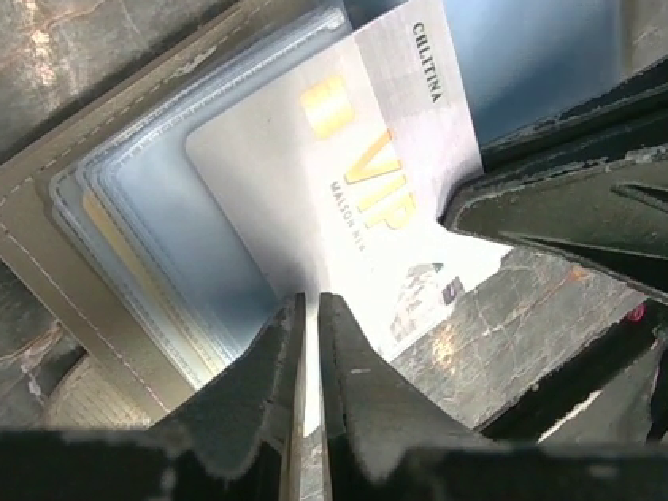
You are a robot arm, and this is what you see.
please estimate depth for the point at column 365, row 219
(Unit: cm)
14.6 cm
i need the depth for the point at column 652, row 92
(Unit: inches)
5.5 in
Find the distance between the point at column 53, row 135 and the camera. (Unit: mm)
111 mm
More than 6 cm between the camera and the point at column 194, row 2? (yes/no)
Yes
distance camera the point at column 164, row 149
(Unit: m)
0.120 m
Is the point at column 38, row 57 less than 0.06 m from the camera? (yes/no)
No
